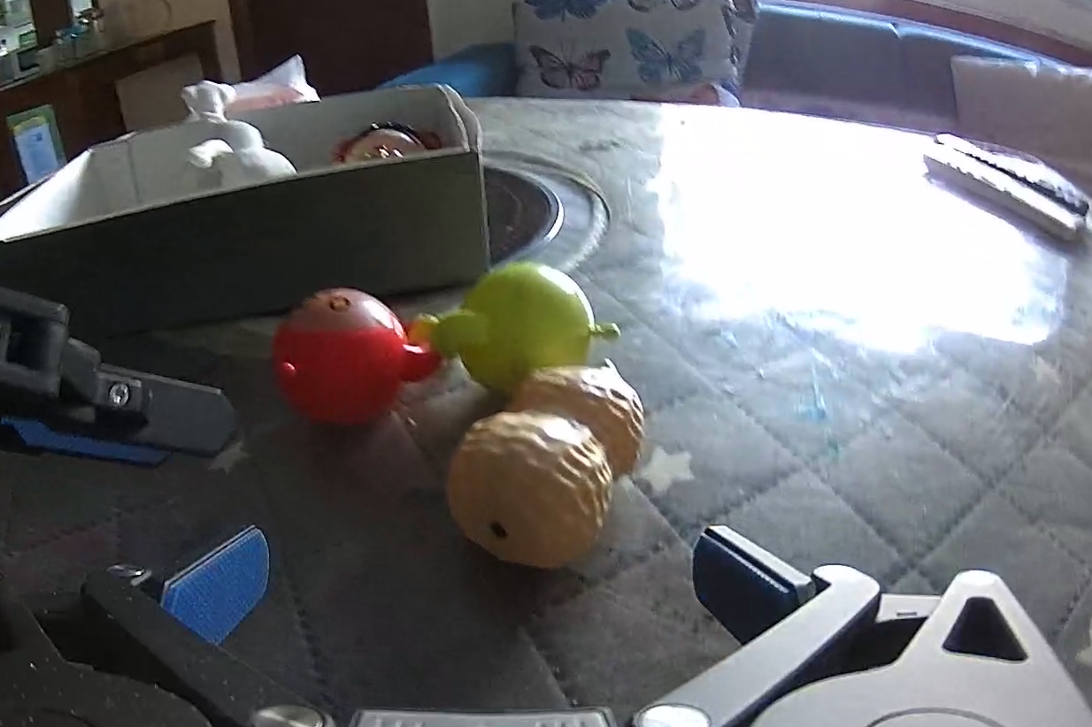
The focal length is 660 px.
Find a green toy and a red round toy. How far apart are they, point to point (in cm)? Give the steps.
Green toy: pixel (526, 316), depth ≈ 21.7 cm
Red round toy: pixel (345, 355), depth ≈ 21.5 cm
Offset across the image ≈ 6.1 cm
Depth offset = 21.7 - 21.5 = 0.2 cm
Total distance = √(offset across the image² + depth offset²) = √(6.1² + 0.2²) = 6.1 cm
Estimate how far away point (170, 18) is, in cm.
226.1
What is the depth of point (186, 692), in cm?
6.1
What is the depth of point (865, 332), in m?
0.262
